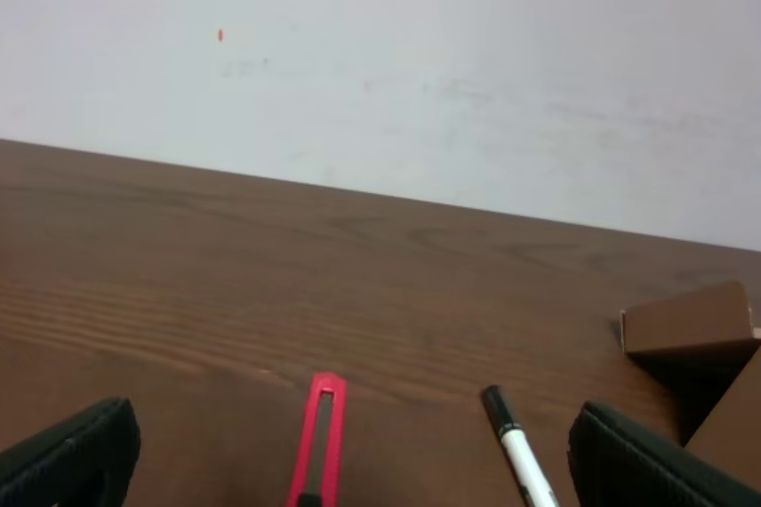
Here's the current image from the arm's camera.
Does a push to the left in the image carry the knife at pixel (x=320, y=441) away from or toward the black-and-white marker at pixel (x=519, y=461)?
Away from
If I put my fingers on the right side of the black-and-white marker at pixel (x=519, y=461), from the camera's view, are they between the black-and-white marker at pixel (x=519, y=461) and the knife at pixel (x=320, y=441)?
No
